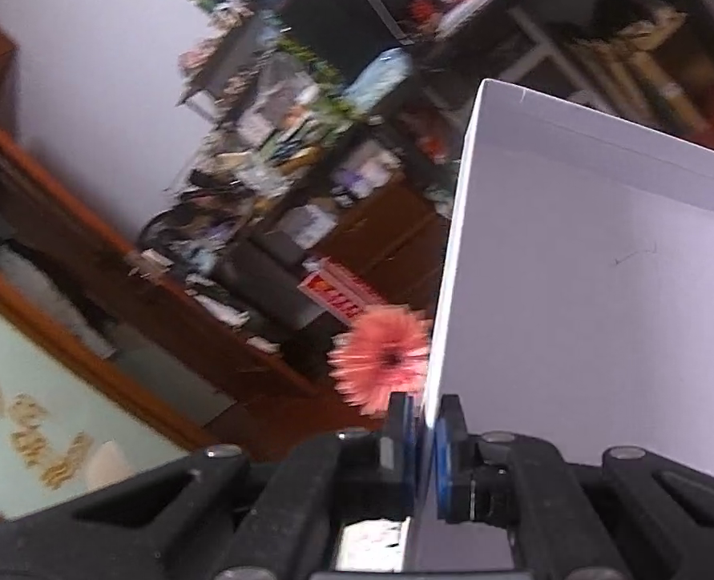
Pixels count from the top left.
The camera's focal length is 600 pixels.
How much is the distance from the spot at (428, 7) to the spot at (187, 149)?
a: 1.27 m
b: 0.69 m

a

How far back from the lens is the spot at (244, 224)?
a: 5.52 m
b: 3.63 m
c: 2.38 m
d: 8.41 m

c

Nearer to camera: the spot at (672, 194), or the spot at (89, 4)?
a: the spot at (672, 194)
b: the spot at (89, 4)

a

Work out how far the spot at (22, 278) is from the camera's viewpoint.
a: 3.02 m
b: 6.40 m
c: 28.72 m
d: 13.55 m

a

